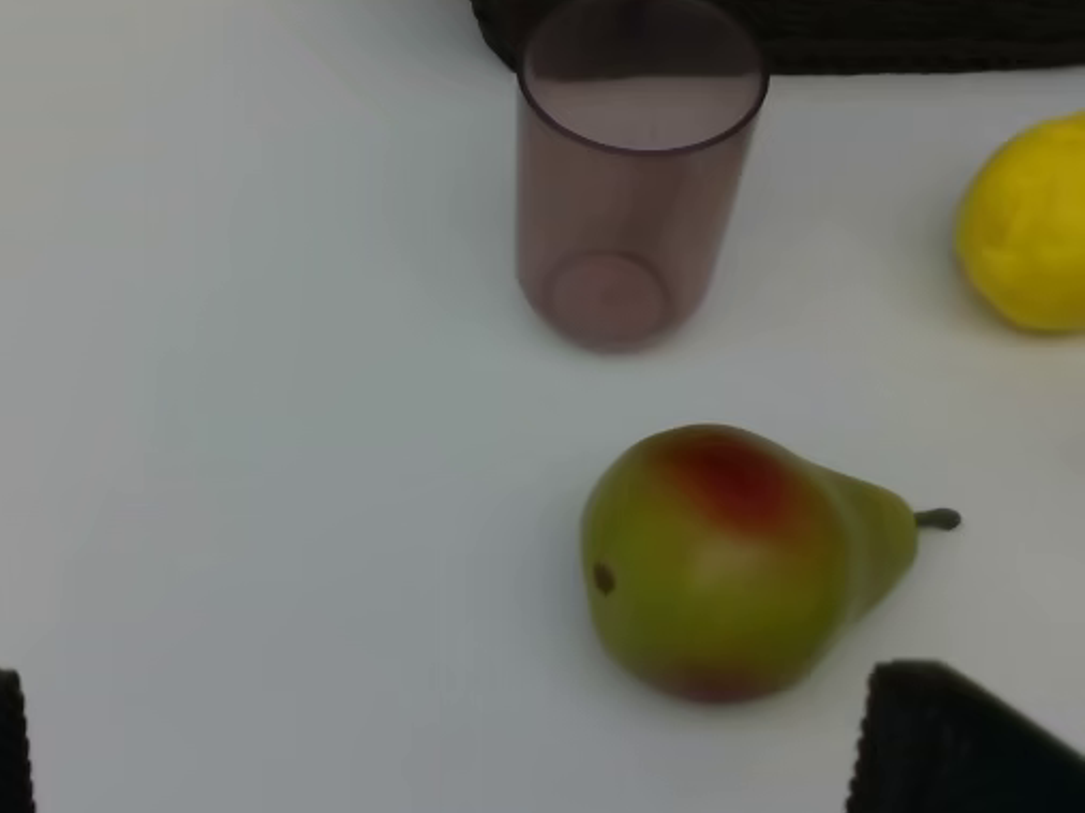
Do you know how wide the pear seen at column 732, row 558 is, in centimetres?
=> around 6.1 cm
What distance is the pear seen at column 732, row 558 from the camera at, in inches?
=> around 10.9 in
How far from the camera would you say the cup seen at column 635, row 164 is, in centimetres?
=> around 30.1 cm
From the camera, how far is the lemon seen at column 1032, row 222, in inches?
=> around 13.6 in
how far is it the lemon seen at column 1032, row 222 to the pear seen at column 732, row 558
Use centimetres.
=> around 14.3 cm
